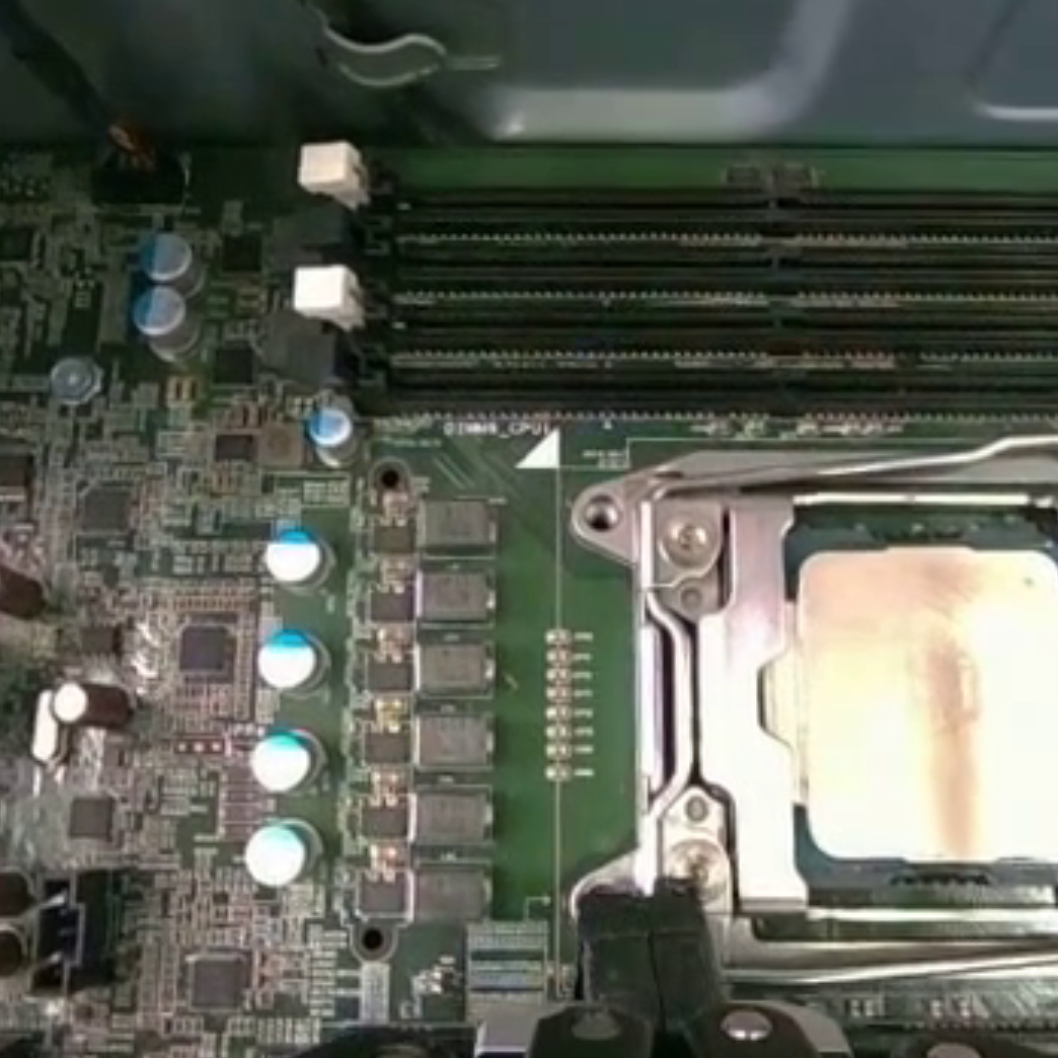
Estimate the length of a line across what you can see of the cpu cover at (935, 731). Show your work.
Real span: about 7.3 cm
Endpoints: (930, 456), (940, 973)
Span in the image = sqrt((940 - 930)^2 + (973 - 456)^2) = 517 px
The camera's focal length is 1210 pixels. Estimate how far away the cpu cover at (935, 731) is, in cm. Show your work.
Depth = focal length * real span / span in the image = 1210 * 7.3 / 517 = 17.1 cm
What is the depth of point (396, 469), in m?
0.184
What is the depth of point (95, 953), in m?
0.162
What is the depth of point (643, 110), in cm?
19.7
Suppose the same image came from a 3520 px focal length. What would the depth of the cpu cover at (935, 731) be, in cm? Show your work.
Depth = focal length * real span / span in the image = 3520 * 7.3 / 517 = 49.7 cm
